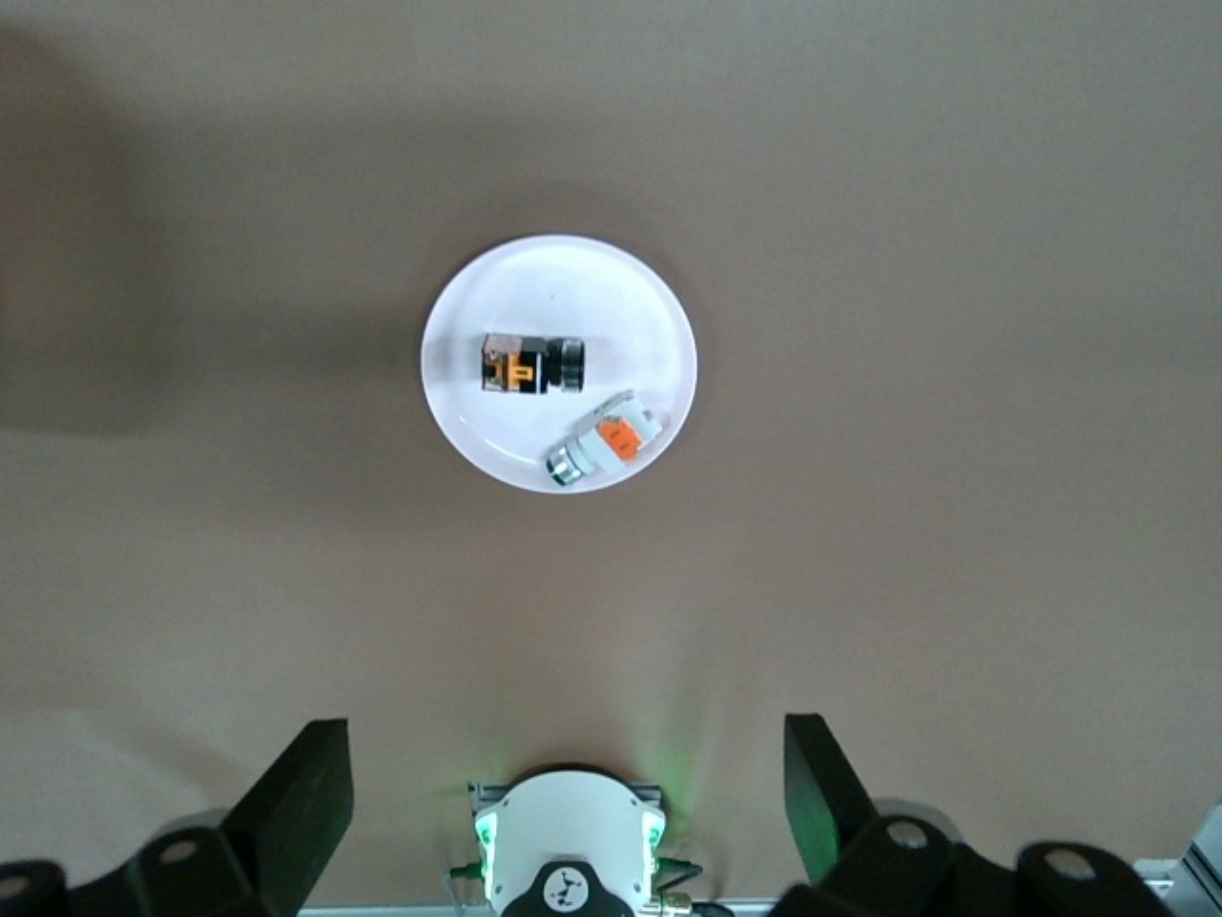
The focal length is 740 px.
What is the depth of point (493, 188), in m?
0.454
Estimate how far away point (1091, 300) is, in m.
0.498
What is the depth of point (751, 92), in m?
0.433
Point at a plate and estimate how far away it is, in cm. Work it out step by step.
Location: (541, 285)
Opposite edges: (422, 364), (695, 364)
Size in pixels = 695 - 422 = 273 px
Real size ≈ 18.3 cm
Distance = focal length × real size / size in pixels = 740 × 18.3 / 273 = 49.6 cm
